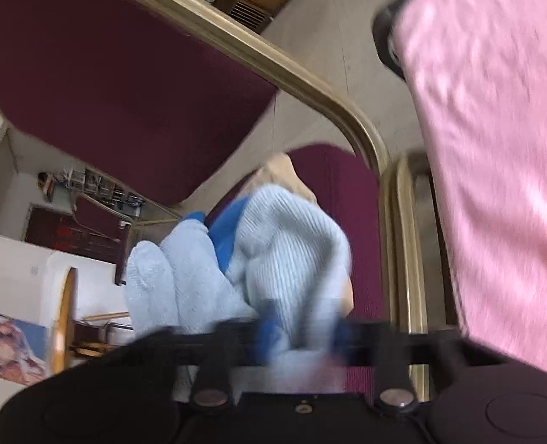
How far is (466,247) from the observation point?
14.4 cm

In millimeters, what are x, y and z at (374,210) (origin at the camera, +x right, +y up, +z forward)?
(71, 8, 215)

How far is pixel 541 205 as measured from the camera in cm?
11.5

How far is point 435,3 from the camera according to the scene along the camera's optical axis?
19.2cm

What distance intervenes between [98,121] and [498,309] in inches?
16.52

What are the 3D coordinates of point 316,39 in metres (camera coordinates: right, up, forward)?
(0.162, 0.769, 1.164)

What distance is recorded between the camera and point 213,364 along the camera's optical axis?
0.227 feet

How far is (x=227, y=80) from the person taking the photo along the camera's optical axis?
0.26 meters

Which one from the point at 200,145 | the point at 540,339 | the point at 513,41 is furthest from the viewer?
the point at 200,145

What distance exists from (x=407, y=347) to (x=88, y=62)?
13.74 inches

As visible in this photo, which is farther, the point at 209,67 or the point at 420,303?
the point at 209,67

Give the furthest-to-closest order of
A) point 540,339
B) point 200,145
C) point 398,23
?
1. point 200,145
2. point 398,23
3. point 540,339

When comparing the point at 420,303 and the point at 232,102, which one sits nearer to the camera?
the point at 420,303

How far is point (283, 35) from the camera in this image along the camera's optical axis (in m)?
1.46

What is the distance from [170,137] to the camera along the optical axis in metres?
0.34

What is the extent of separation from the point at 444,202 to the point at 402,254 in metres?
0.04

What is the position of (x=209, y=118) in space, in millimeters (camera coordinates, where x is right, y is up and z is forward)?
(-65, 104, 302)

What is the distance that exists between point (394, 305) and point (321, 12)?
143.8 cm

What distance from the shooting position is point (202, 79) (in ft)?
0.85

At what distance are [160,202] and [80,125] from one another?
17.7 centimetres

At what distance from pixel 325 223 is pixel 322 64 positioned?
1.10m

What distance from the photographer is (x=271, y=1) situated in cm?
168.1

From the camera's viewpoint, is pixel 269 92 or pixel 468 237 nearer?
pixel 468 237
